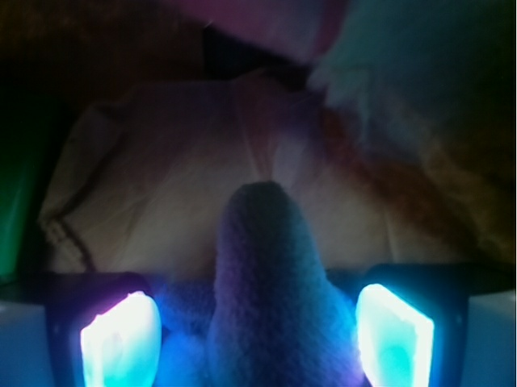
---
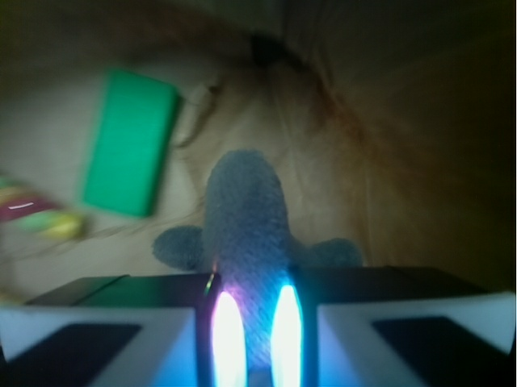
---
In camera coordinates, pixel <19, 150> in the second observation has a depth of 4.7 inches.
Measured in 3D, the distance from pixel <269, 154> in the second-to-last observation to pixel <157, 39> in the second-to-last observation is 1.8 inches.
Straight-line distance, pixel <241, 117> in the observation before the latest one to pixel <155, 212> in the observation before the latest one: 1.4 inches.
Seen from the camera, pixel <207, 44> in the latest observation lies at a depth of 4.8 inches.
